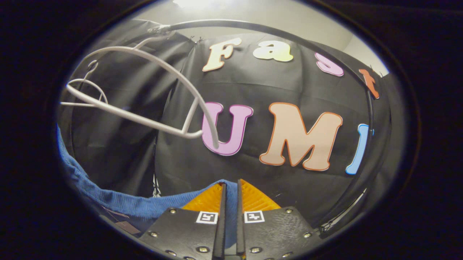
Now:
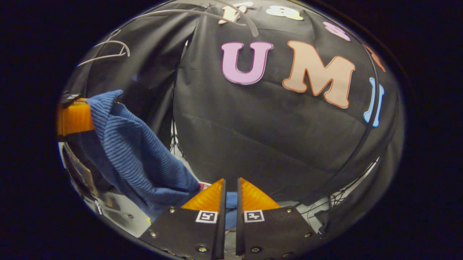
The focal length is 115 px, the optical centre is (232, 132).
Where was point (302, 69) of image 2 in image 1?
[281, 140]
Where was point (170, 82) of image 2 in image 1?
[152, 138]
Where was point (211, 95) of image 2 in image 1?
[190, 161]
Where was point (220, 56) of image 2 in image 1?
[200, 118]
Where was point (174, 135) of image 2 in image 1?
[156, 188]
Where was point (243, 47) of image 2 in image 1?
[222, 111]
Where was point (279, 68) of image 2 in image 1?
[257, 140]
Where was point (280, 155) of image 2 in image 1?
hidden
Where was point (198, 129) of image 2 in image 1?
[178, 188]
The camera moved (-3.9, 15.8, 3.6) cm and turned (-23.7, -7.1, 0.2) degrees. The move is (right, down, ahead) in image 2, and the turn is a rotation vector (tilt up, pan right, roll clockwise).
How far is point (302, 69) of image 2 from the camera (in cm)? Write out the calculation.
In image 1: (281, 140)
Lens distortion: too large to triangulate
Depth by eye ~ 34.9 cm
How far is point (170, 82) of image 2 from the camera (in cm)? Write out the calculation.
In image 1: (152, 138)
Lens distortion: too large to triangulate
Depth by eye ~ 64.8 cm
